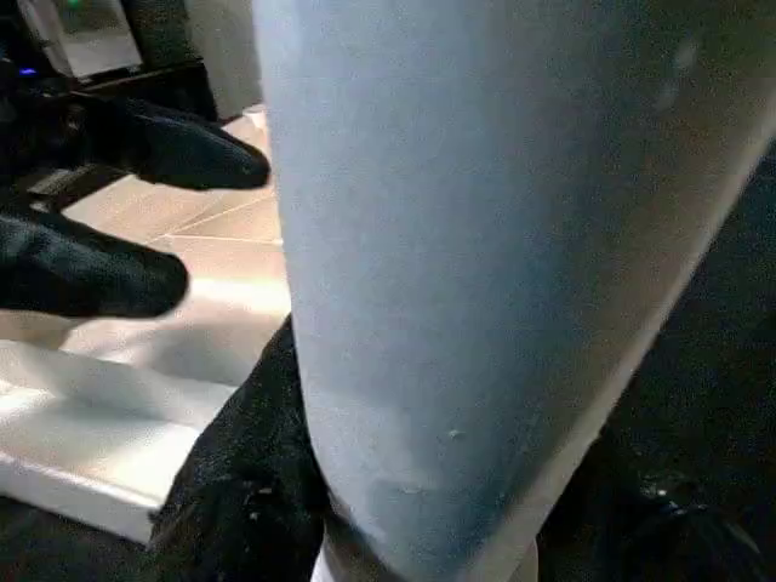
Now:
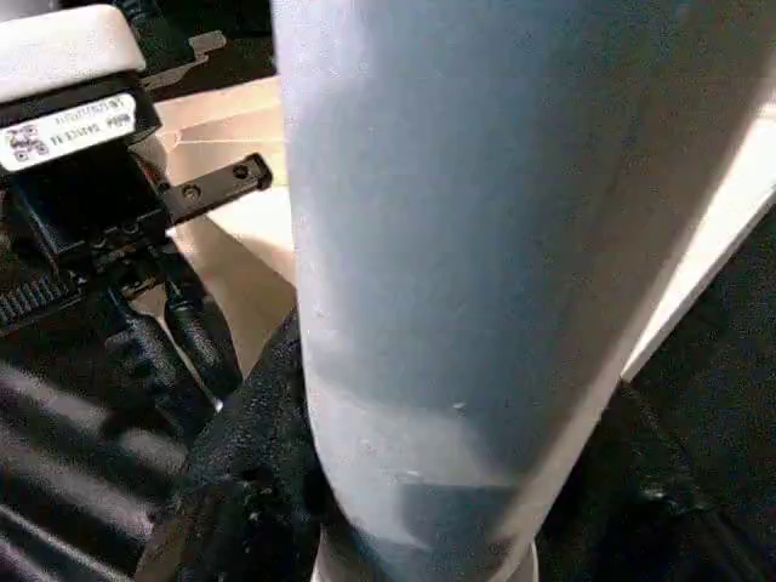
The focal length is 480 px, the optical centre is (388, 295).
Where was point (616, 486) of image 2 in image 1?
on the gripper
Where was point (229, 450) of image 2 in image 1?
on the gripper
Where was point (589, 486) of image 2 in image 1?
on the gripper
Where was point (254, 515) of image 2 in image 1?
on the gripper
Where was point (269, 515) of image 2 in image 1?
on the gripper
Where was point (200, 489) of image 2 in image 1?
on the gripper
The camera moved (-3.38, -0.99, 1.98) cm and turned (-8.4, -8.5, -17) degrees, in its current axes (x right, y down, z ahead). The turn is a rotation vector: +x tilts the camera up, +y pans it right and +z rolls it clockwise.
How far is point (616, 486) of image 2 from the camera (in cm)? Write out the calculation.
In image 1: it moves with the camera, so can't triangulate
Estimated depth ≈ 6.8 cm
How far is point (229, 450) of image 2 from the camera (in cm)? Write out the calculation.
In image 1: it moves with the camera, so can't triangulate
Estimated depth ≈ 6.5 cm
